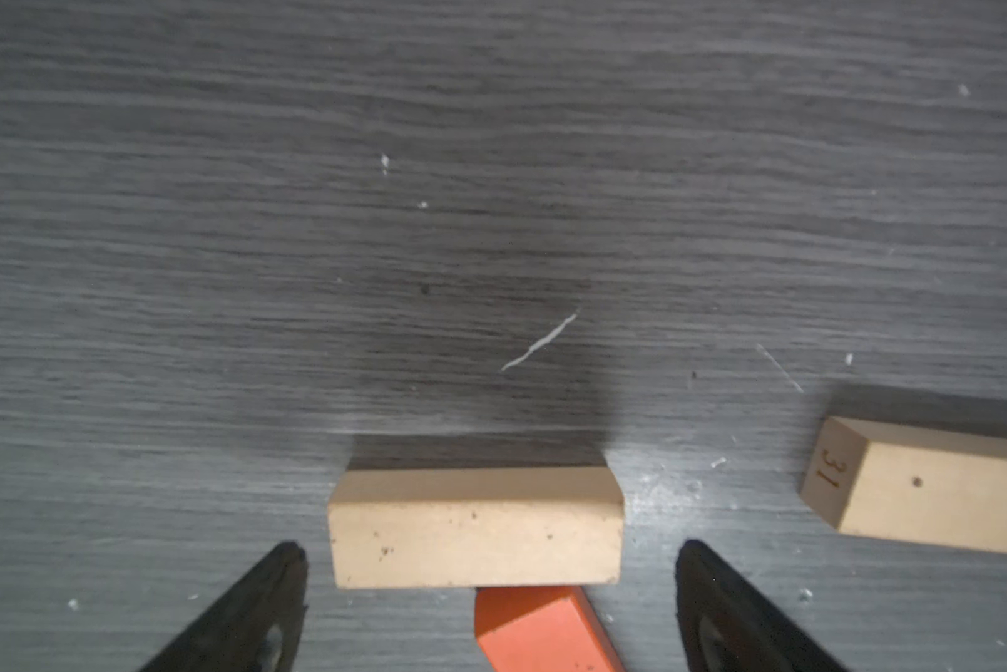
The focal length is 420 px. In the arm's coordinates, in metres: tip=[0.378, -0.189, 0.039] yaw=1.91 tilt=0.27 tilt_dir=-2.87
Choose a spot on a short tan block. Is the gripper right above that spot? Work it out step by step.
Short tan block: pixel (474, 528)
Spot straight below the gripper: (477, 531)
Error right in the picture ≈ 0.000 m
Error up in the picture ≈ 0.000 m
Picture right, in the arm's axes = (cos(yaw), sin(yaw)) = (cos(1.91), sin(1.91)) = (-0.333, 0.943)
Picture up, in the arm's axes = (-sin(yaw), cos(yaw)) = (-0.943, -0.333)
Move = error right × picture right + error up × picture up = 0.000 × (-0.333, 0.943) + 0.000 × (-0.943, -0.333) = (0.000, 0.000) m
New position = tip + move = (0.378, -0.189) + (0.000, 0.000) = (0.378, -0.189) m
Distance to move = √(0.000² + 0.000²) = 0.000 m
Lined up (within 0.02 m)? 0.000 < 0.02, so yes
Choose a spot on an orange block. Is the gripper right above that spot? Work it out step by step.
Orange block: pixel (552, 652)
Spot straight below the gripper: (477, 531)
Error right in the picture ≈ 0.021 m
Error up in the picture ≈ -0.036 m
Picture right, in the arm's axes = (cos(yaw), sin(yaw)) = (cos(1.91), sin(1.91)) = (-0.333, 0.943)
Picture up, in the arm's axes = (-sin(yaw), cos(yaw)) = (-0.943, -0.333)
Move = error right × picture right + error up × picture up = 0.021 × (-0.333, 0.943) + (-0.036) × (-0.943, -0.333) = (0.027, 0.032) m
New position = tip + move = (0.378, -0.189) + (0.027, 0.032) = (0.405, -0.157) m
Distance to move = √(0.027² + 0.032²) = 0.042 m
Lined up (within 0.02 m)? 0.042 ≥ 0.02, so no
